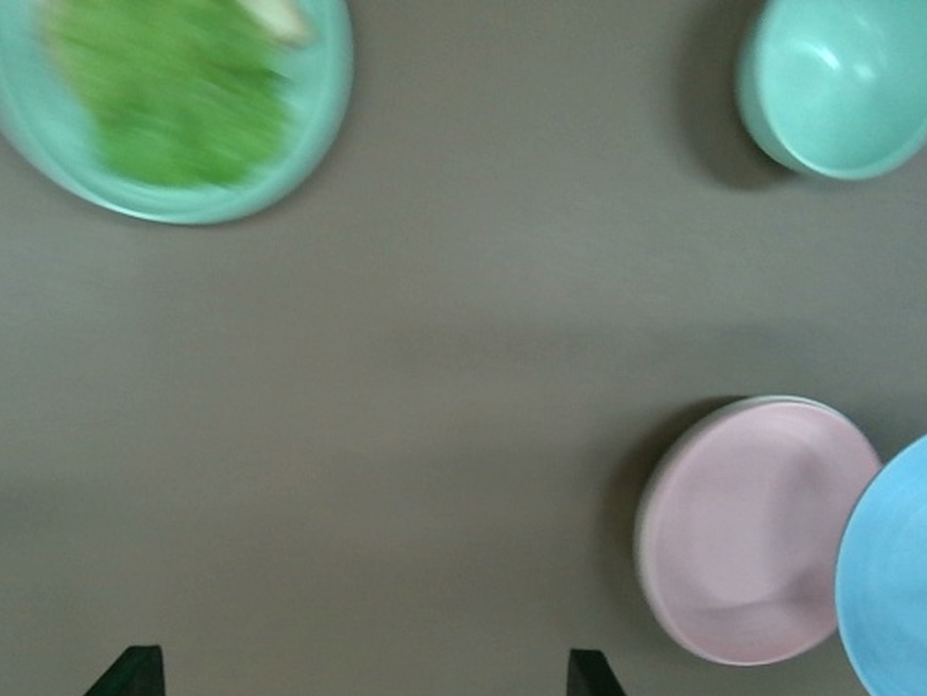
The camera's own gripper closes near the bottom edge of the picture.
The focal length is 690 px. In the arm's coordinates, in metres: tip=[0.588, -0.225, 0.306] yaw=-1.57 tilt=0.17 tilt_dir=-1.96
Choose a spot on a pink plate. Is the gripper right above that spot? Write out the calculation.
Pink plate: at (746, 507)
Going straight down, the gripper lands at: (320, 455)
Error right in the image: about 0.319 m
Error up in the image: about -0.055 m
Image right, in the arm's axes = (cos(yaw), sin(yaw)) = (cos(-1.57), sin(-1.57)) = (0.001, -1.000)
Image up, in the arm's axes = (-sin(yaw), cos(yaw)) = (1.000, 0.001)
Move = error right * image right + error up * image up = 0.319 * (0.001, -1.000) + (-0.055) * (1.000, 0.001) = (-0.055, -0.319) m
Goal = tip + move = (0.588, -0.225) + (-0.055, -0.319) = (0.533, -0.544) m
Distance to move = sqrt((-0.055)^2 + (-0.319)^2) = 0.324 m
Lined up (within 0.02 m)? 0.324 >= 0.02, so no
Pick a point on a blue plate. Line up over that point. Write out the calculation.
Blue plate: at (23, 92)
Going straight down, the gripper lands at: (320, 455)
Error right in the image: about -0.159 m
Error up in the image: about 0.221 m
Image right, in the arm's axes = (cos(yaw), sin(yaw)) = (cos(-1.57), sin(-1.57)) = (0.001, -1.000)
Image up, in the arm's axes = (-sin(yaw), cos(yaw)) = (1.000, 0.001)
Move = error right * image right + error up * image up = -0.159 * (0.001, -1.000) + 0.221 * (1.000, 0.001) = (0.221, 0.159) m
Goal = tip + move = (0.588, -0.225) + (0.221, 0.159) = (0.809, -0.066) m
Distance to move = sqrt(0.221^2 + 0.159^2) = 0.272 m
Lined up already (within 0.02 m)? 0.272 >= 0.02, so no
